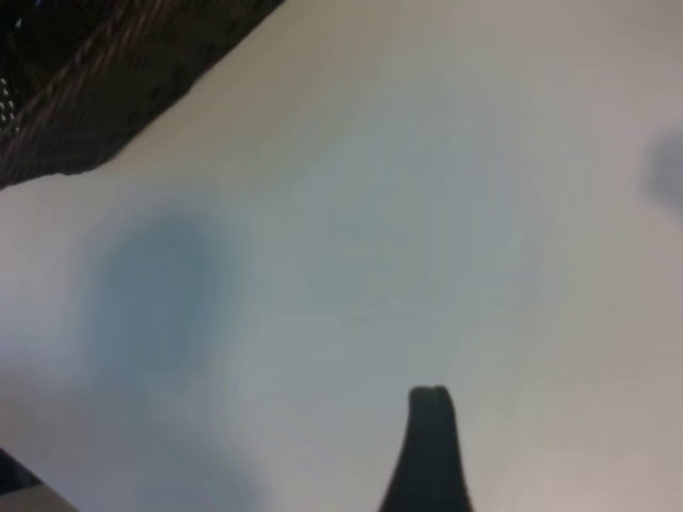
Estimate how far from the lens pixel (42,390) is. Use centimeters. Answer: Roughly 40.2 cm
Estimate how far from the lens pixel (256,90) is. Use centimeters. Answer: Roughly 37.2 cm
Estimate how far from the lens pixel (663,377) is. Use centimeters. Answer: Roughly 26.0 cm
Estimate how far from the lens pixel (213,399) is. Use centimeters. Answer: Roughly 35.0 cm
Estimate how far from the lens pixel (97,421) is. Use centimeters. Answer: Roughly 38.1 cm
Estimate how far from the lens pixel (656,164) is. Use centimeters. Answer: Roughly 27.7 cm
